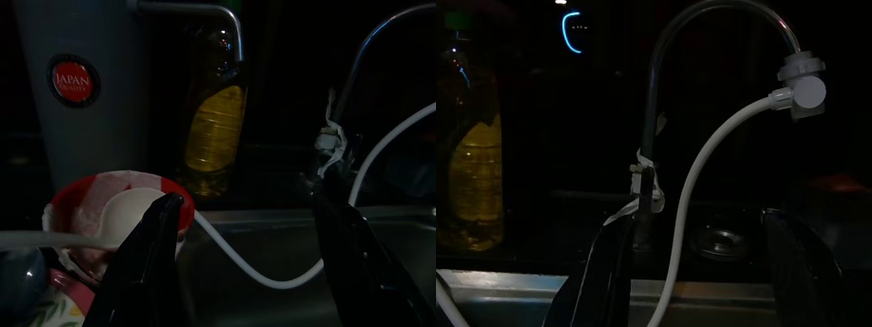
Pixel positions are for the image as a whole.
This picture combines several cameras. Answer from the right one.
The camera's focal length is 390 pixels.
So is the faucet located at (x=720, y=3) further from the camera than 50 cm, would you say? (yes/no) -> no
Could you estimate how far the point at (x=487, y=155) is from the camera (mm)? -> 463 mm
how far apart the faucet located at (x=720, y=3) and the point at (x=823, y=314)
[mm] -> 382 mm
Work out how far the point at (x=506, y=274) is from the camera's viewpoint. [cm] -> 46.0 cm
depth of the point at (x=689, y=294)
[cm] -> 45.9 cm
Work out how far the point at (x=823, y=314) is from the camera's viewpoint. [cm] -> 6.6 cm
